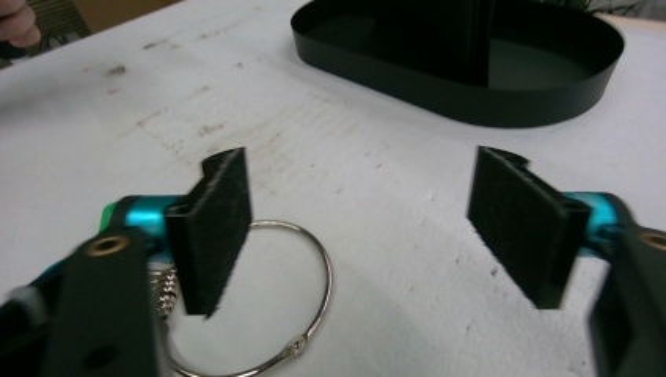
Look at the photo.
The distance between the lens and the spot at <175, 289> is 6.9 inches.
Comparing the spot at <316, 27> with the spot at <270, 245>, the object at greater depth is the spot at <316, 27>.
The z-distance from the camera to the spot at <214, 106> is 12.1 inches.
The distance from the camera to the spot at <140, 102> is 13.1 inches.
The spot at <296, 35> sits 13.0 inches from the camera.
The spot at <448, 27> appears at a camera distance of 9.7 inches.
The vector from the spot at <448, 27> to the spot at <140, 102> has a length of 11.3 inches.
